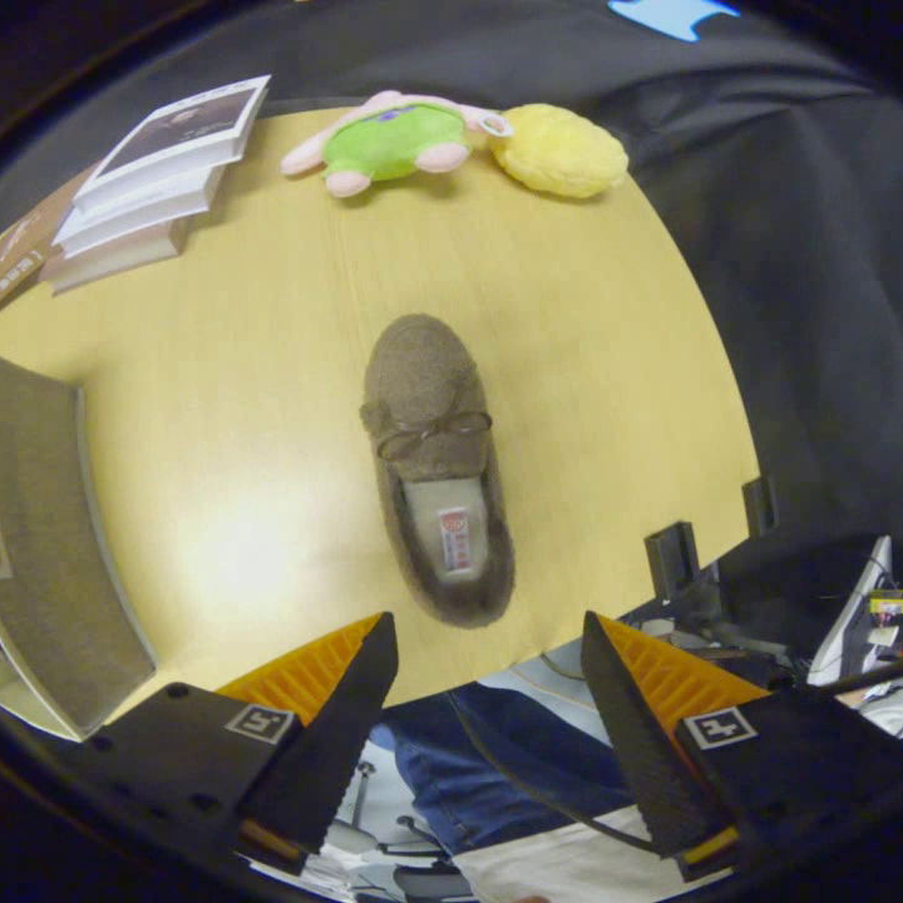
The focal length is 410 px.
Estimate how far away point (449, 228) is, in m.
0.344
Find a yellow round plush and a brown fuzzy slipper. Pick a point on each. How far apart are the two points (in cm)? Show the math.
Yellow round plush: pixel (580, 164), depth ≈ 32.3 cm
Brown fuzzy slipper: pixel (424, 411), depth ≈ 24.1 cm
Gap in the image plane ≈ 36.2 cm
Depth gap = 32.3 - 24.1 = 8.2 cm
Distance = sqrt(gap in the image plane^2 + depth gap^2) = sqrt(36.2^2 + 8.2^2) = 37.1 cm
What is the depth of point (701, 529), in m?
0.414
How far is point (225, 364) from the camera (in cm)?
26.4
